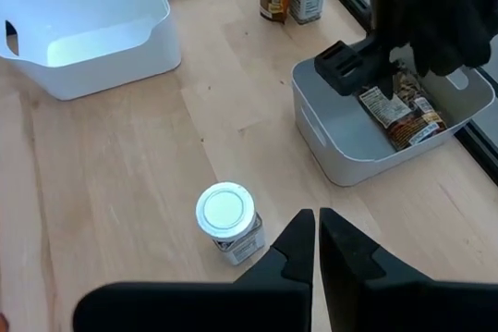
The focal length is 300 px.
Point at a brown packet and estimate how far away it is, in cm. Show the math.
Pixel: (406, 115)
Opposite edges: (382, 123), (426, 94)
Apparent size = √((426 - 382)² + (123 - 94)²) = 53 px
True size ≈ 6.7 cm
Distance from the camera = focal length × true size / apparent size = 300 × 6.7 / 53 = 37.9 cm
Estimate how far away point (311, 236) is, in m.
0.081
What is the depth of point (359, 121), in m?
0.391
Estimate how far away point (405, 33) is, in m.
0.260
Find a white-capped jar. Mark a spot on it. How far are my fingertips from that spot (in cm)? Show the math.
Where the fingertips would meet: at (314, 218), depth ≈ 10.9 cm
White-capped jar: at (227, 217), depth ≈ 22.3 cm
Ahead = object depth - fingertip depth = 22.3 - 10.9 = 11.4 cm
Right of the fingertips ≈ -5.4 cm
Down from the fingertips ≈ 1.9 cm
Total distance = √(ahead² + right² + down²) = √(11.4² + (-5.4)² + 1.9²) = 12.8 cm
